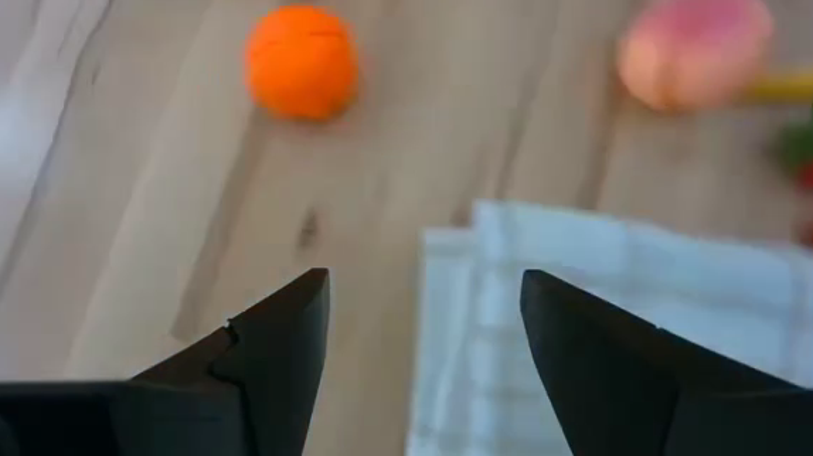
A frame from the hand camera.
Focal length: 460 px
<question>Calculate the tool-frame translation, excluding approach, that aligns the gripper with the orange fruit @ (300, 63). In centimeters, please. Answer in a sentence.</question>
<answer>To line the gripper up with the orange fruit @ (300, 63) in its own frame, it should move 4.7cm left and 4.7cm up.</answer>
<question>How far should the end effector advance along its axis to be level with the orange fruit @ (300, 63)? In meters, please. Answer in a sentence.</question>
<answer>The remaining forward travel before the fingers are even with the orange fruit @ (300, 63) is 0.110m.</answer>
